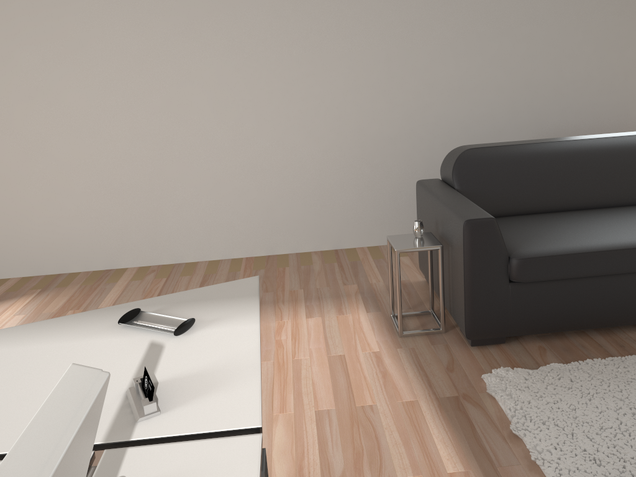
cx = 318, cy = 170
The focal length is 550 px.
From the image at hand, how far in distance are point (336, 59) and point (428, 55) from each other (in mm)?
665

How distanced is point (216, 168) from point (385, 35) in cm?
155

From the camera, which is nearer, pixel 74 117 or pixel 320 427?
pixel 320 427

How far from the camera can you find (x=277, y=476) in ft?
6.20

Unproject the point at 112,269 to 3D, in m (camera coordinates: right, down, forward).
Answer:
(-1.53, 0.73, 4.07)

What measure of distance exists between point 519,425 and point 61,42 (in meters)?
3.55

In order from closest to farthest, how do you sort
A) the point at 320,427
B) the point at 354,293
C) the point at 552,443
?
the point at 552,443, the point at 320,427, the point at 354,293

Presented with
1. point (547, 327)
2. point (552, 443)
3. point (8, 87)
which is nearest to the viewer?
point (552, 443)

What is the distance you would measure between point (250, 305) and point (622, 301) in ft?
6.30

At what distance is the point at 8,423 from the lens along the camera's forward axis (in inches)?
45.1

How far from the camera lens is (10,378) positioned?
1322 mm

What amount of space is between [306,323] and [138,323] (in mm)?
1571

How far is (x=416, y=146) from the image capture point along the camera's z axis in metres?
4.05

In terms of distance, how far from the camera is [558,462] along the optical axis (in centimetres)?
183

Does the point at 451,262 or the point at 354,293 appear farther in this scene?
the point at 354,293

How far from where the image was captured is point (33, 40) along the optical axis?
374 centimetres

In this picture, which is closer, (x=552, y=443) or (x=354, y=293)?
(x=552, y=443)

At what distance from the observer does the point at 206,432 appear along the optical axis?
107 cm

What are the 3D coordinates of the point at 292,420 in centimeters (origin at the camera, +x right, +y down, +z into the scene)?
(-10, 100, 219)

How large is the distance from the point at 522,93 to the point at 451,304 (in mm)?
1952

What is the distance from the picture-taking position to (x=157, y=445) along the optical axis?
105cm

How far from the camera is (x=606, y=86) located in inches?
160

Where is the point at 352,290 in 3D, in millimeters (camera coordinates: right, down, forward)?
(214, 741, 3392)
